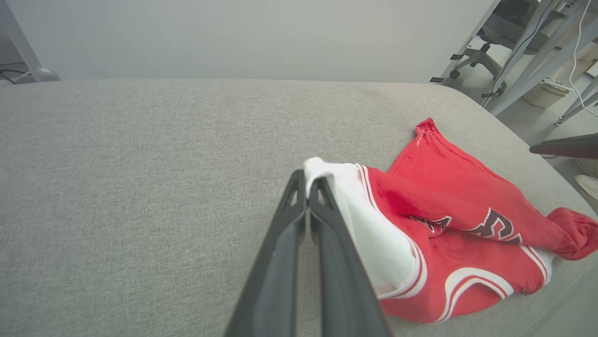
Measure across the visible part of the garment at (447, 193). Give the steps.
Actual size ≈ 27.6 cm
Endpoints: (423, 121), (486, 306)
Apparent size = sqrt((486 - 423)^2 + (306 - 121)^2) = 195 px
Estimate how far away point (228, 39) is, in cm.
51.6
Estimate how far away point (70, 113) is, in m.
0.26
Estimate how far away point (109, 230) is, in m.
0.19
